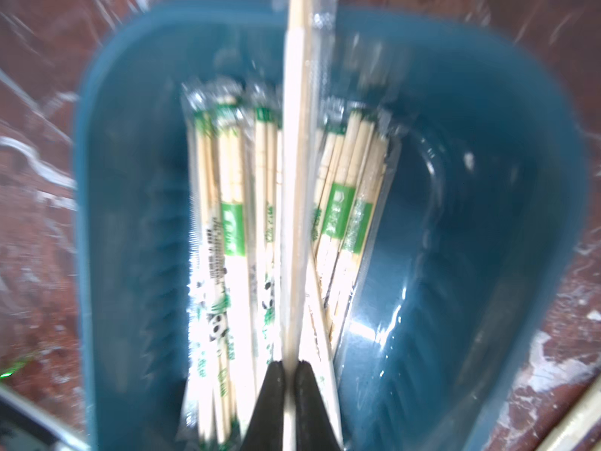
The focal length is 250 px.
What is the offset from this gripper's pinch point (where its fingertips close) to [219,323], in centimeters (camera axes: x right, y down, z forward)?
(-4.3, 0.2, 5.1)

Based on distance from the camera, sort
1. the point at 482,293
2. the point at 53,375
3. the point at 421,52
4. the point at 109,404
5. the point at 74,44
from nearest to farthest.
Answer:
the point at 421,52
the point at 482,293
the point at 109,404
the point at 74,44
the point at 53,375

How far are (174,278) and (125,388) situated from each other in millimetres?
60

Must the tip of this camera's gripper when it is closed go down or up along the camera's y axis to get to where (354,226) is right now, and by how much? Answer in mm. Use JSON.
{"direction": "up", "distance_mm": 51}

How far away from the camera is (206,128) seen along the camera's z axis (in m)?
0.120

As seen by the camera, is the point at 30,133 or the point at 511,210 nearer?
the point at 511,210

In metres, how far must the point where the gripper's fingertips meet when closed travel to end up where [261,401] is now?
0.024

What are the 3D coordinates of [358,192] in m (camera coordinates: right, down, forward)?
(0.029, -0.016, 0.132)

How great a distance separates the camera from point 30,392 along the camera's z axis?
23.1cm

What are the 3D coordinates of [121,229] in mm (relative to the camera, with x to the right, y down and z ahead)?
(-82, 2, 112)

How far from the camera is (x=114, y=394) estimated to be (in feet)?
0.426

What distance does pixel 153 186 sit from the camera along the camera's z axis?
0.124 m

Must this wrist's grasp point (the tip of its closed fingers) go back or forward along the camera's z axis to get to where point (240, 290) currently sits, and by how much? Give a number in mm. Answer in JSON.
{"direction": "forward", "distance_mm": 43}

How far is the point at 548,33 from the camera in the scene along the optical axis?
0.115m

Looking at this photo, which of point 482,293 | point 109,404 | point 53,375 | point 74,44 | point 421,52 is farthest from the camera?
point 53,375

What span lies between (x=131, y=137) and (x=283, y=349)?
0.104m

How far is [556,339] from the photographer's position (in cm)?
14.1

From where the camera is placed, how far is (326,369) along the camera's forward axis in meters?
0.148

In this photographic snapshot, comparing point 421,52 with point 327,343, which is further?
point 327,343

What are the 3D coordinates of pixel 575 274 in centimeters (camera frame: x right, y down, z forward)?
(13.7, 2.3, 13.3)

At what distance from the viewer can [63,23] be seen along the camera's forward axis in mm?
148

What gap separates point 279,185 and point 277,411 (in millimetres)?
84

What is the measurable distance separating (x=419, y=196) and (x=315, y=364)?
0.339 feet

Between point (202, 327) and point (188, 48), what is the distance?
0.131 metres

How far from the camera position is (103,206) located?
10.2 centimetres

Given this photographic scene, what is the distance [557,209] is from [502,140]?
24 mm

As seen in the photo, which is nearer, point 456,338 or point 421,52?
point 421,52
